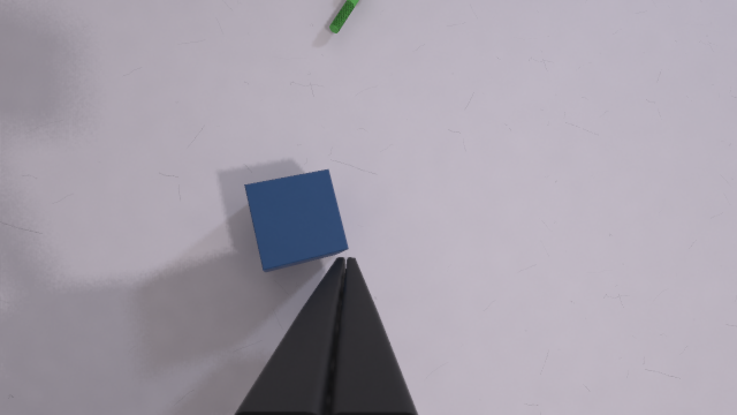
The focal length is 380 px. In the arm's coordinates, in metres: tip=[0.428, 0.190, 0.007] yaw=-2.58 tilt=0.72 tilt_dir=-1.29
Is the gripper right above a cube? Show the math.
Cube: at (296, 219)
Going straight down, the gripper lands at: (336, 274)
Error right in the picture ~ -0.023 m
Error up in the picture ~ 0.022 m
Picture right, in the arm's axes = (cos(yaw), sin(yaw)) = (cos(-2.58), sin(-2.58)) = (-0.846, -0.533)
Picture up, in the arm's axes = (-sin(yaw), cos(yaw)) = (0.533, -0.846)
Move = error right * picture right + error up * picture up = -0.023 * (-0.846, -0.533) + 0.022 * (0.533, -0.846) = (0.031, -0.006) m
Goal = tip + move = (0.428, 0.190) + (0.031, -0.006) = (0.459, 0.184) m
Length of the move = sqrt(0.031**2 + (-0.006)**2) = 0.032 m
Lined up (within 0.02 m)? 0.032 >= 0.02, so no
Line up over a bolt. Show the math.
Bolt: at (342, 15)
Going straight down, the gripper lands at: (336, 274)
Error right in the picture ~ 0.000 m
Error up in the picture ~ 0.144 m
Picture right, in the arm's axes = (cos(yaw), sin(yaw)) = (cos(-2.58), sin(-2.58)) = (-0.846, -0.533)
Picture up, in the arm's axes = (-sin(yaw), cos(yaw)) = (0.533, -0.846)
Move = error right * picture right + error up * picture up = 0.000 * (-0.846, -0.533) + 0.144 * (0.533, -0.846) = (0.077, -0.122) m
Goal = tip + move = (0.428, 0.190) + (0.077, -0.122) = (0.505, 0.068) m
Length of the move = sqrt(0.077**2 + (-0.122)**2) = 0.144 m
Already lined up (within 0.02 m)? 0.144 >= 0.02, so no
